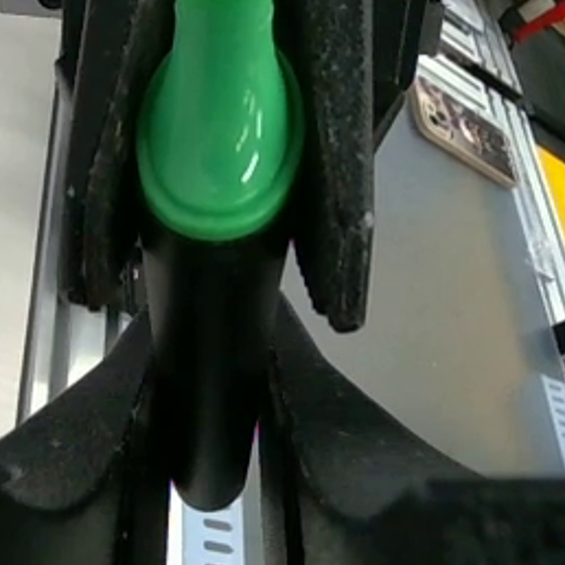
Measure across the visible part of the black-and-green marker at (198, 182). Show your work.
Actual size ≈ 1.3 cm
Opposite edges: (141, 182), (292, 182)
Apparent size = 292 − 141 = 151 px
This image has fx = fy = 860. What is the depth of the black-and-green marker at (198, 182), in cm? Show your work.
Depth = focal length × actual size ÷ apparent size = 860 × 1.3 ÷ 151 = 7.4 cm
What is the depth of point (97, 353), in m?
0.440
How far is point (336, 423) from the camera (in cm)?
8.9
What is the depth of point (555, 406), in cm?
71.2
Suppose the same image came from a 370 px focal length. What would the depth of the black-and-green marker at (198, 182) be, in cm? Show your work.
Depth = focal length × actual size ÷ apparent size = 370 × 1.3 ÷ 151 = 3.2 cm
